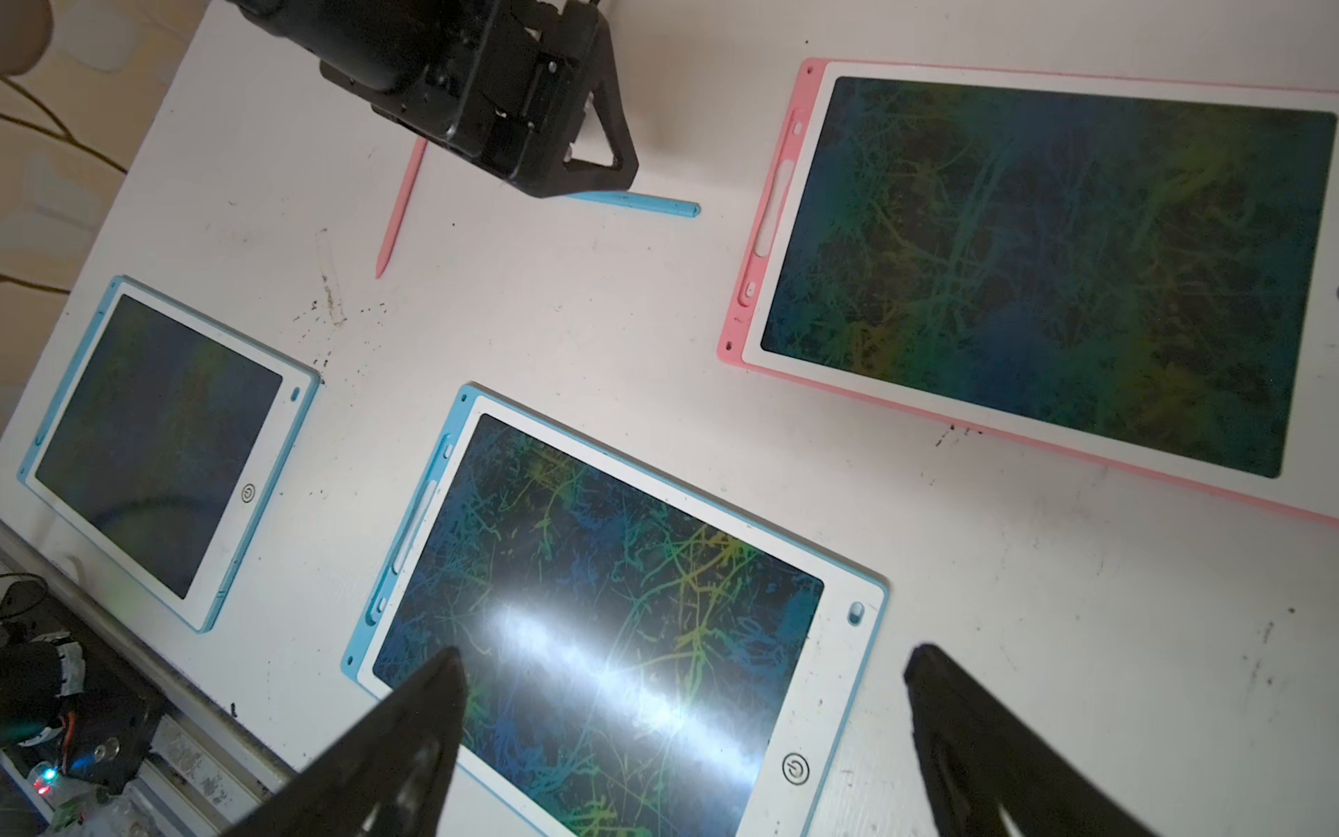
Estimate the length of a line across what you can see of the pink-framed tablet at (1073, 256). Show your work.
Physical size: about 19.3 cm
Edges: (1026, 441), (1119, 79)
Size in the image = sqrt((1119 - 1026)^2 + (441 - 79)^2) = 374 px
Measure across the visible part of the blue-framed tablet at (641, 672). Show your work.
Physical size: about 28.5 cm
Edges: (389, 551), (828, 763)
Size in the image = sqrt((828 - 389)^2 + (763 - 551)^2) = 488 px
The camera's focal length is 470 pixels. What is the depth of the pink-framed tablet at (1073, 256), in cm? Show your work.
Distance = focal length * physical size / size in the image = 470 * 19.3 / 374 = 24.3 cm
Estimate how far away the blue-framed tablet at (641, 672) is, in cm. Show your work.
Distance = focal length * physical size / size in the image = 470 * 28.5 / 488 = 27.4 cm
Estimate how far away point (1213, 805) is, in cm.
19.3
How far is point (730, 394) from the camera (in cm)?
27.5
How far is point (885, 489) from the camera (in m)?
0.246
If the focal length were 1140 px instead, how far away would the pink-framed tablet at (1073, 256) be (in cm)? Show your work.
Distance = focal length * physical size / size in the image = 1140 * 19.3 / 374 = 58.8 cm
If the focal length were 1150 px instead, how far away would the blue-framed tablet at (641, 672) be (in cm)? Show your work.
Distance = focal length * physical size / size in the image = 1150 * 28.5 / 488 = 67.2 cm
